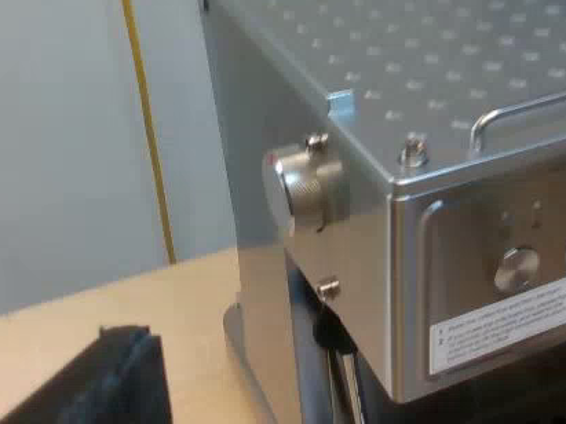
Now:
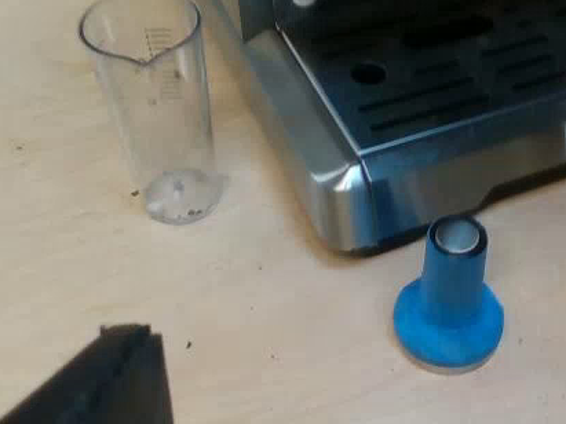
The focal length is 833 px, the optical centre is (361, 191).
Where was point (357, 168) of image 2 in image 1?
out of view
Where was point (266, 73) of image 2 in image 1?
out of view
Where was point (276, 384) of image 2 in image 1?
out of view
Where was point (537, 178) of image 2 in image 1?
out of view
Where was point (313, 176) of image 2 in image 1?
out of view
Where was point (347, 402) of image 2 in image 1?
out of view
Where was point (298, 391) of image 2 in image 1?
out of view
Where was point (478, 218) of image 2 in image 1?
out of view
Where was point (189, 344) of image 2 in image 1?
out of view
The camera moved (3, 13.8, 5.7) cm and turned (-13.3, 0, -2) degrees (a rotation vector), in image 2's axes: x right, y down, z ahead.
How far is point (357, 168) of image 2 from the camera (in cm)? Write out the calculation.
In image 1: out of view, so can't triangulate
Depth by eye ≈ 38.8 cm
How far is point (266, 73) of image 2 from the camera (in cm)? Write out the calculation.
In image 1: out of view, so can't triangulate
Depth by eye ≈ 44.2 cm
